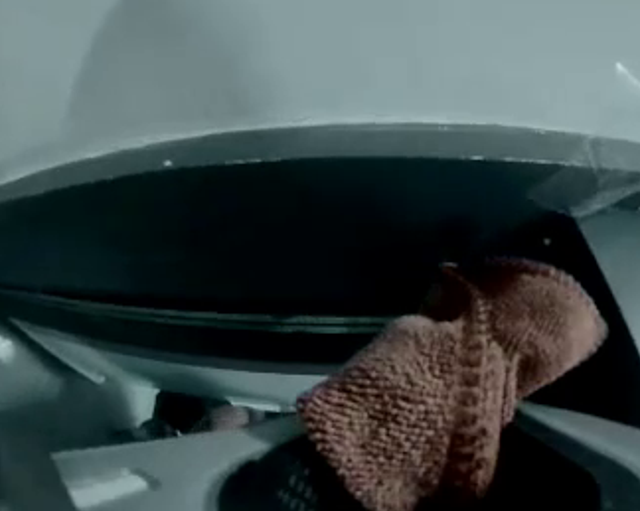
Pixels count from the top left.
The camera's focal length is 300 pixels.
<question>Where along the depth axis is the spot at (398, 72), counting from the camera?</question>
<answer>Maybe 0.114 m.</answer>
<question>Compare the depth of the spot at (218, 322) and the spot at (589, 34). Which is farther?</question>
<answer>The spot at (218, 322), I'd say.</answer>
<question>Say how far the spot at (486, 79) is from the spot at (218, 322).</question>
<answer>I get 0.214 m.</answer>
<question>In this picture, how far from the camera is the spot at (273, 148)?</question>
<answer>It's 0.122 m away.</answer>
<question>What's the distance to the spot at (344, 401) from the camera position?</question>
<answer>About 0.078 m from the camera.</answer>
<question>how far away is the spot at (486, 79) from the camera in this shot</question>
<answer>0.103 m or so.</answer>
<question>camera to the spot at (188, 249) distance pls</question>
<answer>I'd estimate 0.169 m.</answer>
